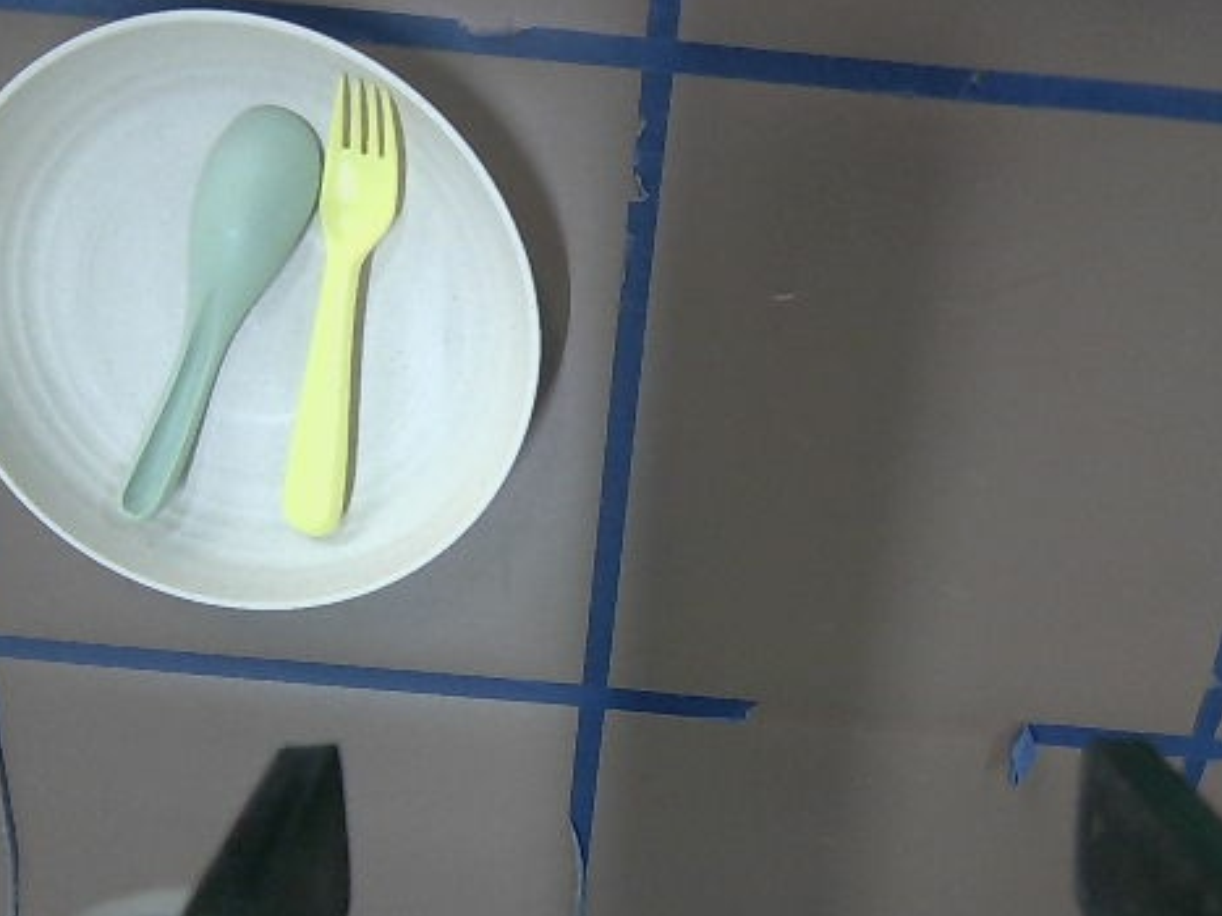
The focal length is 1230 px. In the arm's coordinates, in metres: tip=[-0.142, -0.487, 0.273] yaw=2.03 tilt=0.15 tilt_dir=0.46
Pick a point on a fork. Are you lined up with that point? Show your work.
Fork: pixel (365, 137)
Where the gripper would land: (670, 304)
Gap right in the image ≈ -0.096 m
Gap up in the image ≈ 0.059 m
Image right, in the arm's axes = (cos(yaw), sin(yaw)) = (cos(2.03), sin(2.03)) = (-0.443, 0.896)
Image up, in the arm's axes = (-sin(yaw), cos(yaw)) = (-0.896, -0.443)
Move = gap right × image right + gap up × image up = -0.096 × (-0.443, 0.896) + 0.059 × (-0.896, -0.443) = (-0.010, -0.112) m
Goal = tip + move = (-0.142, -0.487) + (-0.010, -0.112) = (-0.152, -0.599) m
Distance to move = √((-0.010)² + (-0.112)²) = 0.112 m
Lined up (within 0.02 m)? 0.112 ≥ 0.02, so no
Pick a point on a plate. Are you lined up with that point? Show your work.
Plate: pixel (71, 176)
Where the gripper would land: (670, 304)
Gap right in the image ≈ -0.195 m
Gap up in the image ≈ 0.047 m
Image right, in the arm's axes = (cos(yaw), sin(yaw)) = (cos(2.03), sin(2.03)) = (-0.443, 0.896)
Image up, in the arm's axes = (-sin(yaw), cos(yaw)) = (-0.896, -0.443)
Move = gap right × image right + gap up × image up = -0.195 × (-0.443, 0.896) + 0.047 × (-0.896, -0.443) = (0.044, -0.196) m
Goal = tip + move = (-0.142, -0.487) + (0.044, -0.196) = (-0.098, -0.683) m
Distance to move = √(0.044² + (-0.196)²) = 0.201 m
Lined up (within 0.02 m)? 0.201 ≥ 0.02, so no
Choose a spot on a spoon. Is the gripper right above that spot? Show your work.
Spoon: pixel (260, 187)
Where the gripper would land: (670, 304)
Gap right in the image ≈ -0.133 m
Gap up in the image ≈ 0.043 m
Image right, in the arm's axes = (cos(yaw), sin(yaw)) = (cos(2.03), sin(2.03)) = (-0.443, 0.896)
Image up, in the arm's axes = (-sin(yaw), cos(yaw)) = (-0.896, -0.443)
Move = gap right × image right + gap up × image up = -0.133 × (-0.443, 0.896) + 0.043 × (-0.896, -0.443) = (0.020, -0.138) m
Goal = tip + move = (-0.142, -0.487) + (0.020, -0.138) = (-0.122, -0.625) m
Distance to move = √(0.020² + (-0.138)²) = 0.139 m
Lined up (within 0.02 m)? 0.139 ≥ 0.02, so no
